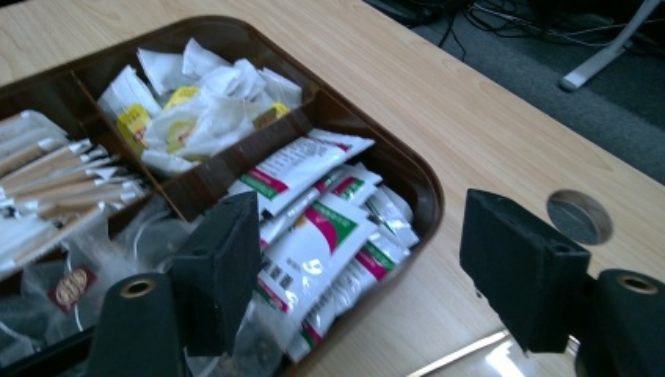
Query: the depth at the spot at pixel (226,18)? Round it.
Result: about 28 centimeters
Query: Answer this for the image: the spot at pixel (167,179) closer to the camera than the spot at pixel (526,330)? Return a boolean.
Result: false
Query: What's the z-distance of the spot at pixel (468,291) from the camera? Round it.
Result: about 23 centimeters
